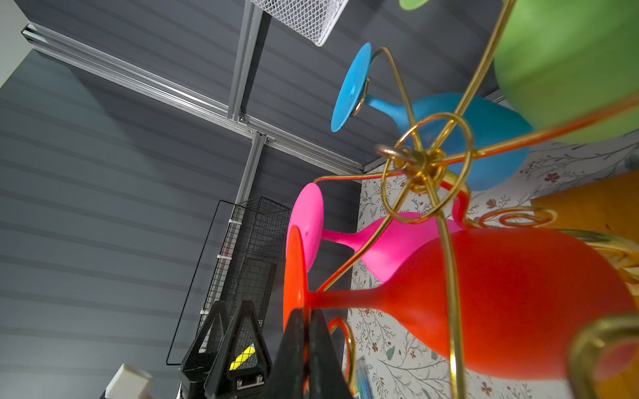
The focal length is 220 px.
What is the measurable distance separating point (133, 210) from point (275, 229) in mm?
354

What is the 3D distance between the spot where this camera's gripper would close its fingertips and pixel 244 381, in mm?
177

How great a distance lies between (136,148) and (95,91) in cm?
16.7

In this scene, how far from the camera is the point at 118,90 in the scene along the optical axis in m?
0.59

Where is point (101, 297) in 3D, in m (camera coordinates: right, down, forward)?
(-0.449, 0.210, 0.488)

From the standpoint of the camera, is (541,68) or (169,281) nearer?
(541,68)

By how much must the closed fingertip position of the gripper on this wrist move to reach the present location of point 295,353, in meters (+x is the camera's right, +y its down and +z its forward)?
(-0.003, -0.006, -0.028)

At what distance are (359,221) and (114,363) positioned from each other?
0.68 metres

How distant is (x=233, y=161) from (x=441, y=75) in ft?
1.82

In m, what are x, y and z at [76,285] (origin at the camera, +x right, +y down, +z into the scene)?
(-0.492, 0.180, 0.475)

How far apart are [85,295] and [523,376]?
0.69 meters

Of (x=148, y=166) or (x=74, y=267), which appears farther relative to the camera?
(x=148, y=166)

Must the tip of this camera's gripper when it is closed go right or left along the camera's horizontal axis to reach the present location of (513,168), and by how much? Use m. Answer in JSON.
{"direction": "right", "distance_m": 0.186}

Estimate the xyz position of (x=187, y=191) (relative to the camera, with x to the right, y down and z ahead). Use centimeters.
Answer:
(-32.3, -0.8, 60.4)

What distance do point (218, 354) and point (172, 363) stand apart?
425 millimetres

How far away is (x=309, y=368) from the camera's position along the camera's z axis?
66 mm

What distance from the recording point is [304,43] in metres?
0.44

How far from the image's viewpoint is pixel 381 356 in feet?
1.63

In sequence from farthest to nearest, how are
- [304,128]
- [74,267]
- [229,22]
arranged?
1. [304,128]
2. [74,267]
3. [229,22]

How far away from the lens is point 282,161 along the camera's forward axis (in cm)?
73.6

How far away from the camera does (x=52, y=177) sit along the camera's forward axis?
49.8 centimetres

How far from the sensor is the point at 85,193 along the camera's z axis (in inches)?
20.28

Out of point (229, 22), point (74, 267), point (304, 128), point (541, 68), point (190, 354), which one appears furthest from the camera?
point (304, 128)

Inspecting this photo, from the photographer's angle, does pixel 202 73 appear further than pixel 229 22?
Yes

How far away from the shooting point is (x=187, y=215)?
1.940ft

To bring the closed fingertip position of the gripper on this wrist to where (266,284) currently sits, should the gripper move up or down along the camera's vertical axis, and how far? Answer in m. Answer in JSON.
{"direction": "down", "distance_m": 0.133}

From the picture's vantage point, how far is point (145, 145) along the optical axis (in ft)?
1.93
